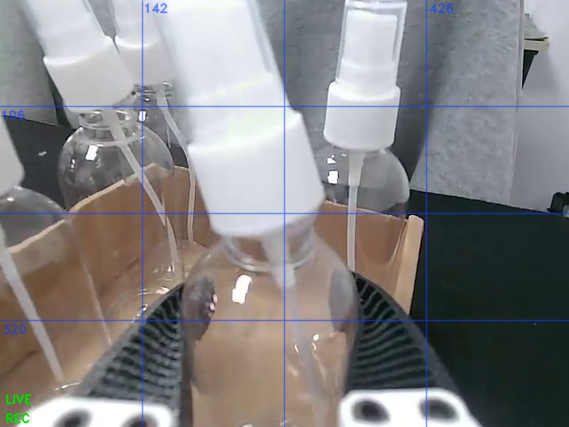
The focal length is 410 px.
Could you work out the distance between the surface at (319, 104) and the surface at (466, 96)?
~12 centimetres
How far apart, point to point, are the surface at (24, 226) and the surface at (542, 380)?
Roughly 20 centimetres in a straight line.
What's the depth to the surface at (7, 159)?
It's roughly 9 centimetres from the lens.
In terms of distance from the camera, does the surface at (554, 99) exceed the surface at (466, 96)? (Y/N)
Y
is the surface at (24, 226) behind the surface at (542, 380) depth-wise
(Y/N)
N
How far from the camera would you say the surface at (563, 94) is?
145 centimetres or so.
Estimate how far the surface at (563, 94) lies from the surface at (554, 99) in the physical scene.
About 3 centimetres, straight-line.
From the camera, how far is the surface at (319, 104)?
It's about 37 centimetres away.
